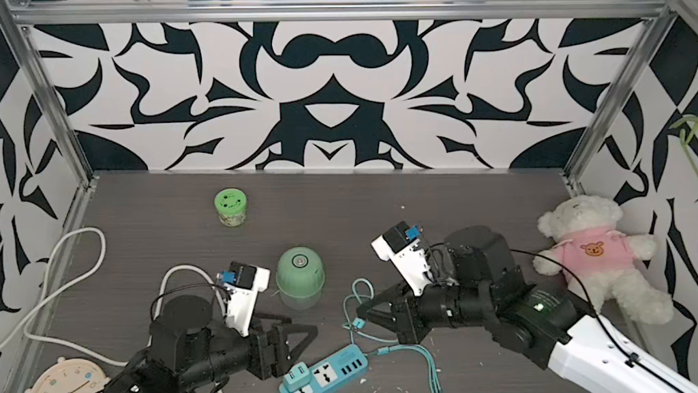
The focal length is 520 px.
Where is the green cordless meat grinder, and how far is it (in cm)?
(301, 276), 92.4 cm
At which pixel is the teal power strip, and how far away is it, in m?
(341, 366), 0.894 m
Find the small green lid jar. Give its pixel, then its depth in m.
(230, 202), 1.098 m
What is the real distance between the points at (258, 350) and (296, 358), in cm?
6.2
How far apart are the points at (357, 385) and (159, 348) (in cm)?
43.3
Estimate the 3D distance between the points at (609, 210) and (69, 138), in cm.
115.9
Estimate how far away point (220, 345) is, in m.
0.65
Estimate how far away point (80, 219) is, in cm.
118.2
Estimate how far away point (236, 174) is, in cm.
123.9
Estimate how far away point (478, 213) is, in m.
1.11
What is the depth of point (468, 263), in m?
0.58
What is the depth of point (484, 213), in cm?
112.5
